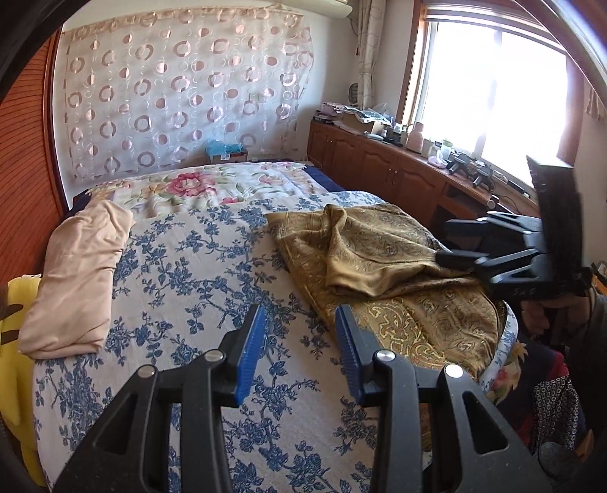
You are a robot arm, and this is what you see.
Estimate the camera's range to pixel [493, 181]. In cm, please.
106.8cm
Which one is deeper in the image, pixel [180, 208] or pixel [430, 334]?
pixel [180, 208]
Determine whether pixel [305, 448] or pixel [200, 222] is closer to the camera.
pixel [305, 448]
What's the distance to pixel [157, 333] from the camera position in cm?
19.4cm
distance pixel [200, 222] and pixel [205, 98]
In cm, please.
178.7cm
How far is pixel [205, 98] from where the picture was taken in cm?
150.2cm
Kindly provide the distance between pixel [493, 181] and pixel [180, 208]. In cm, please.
177.8cm
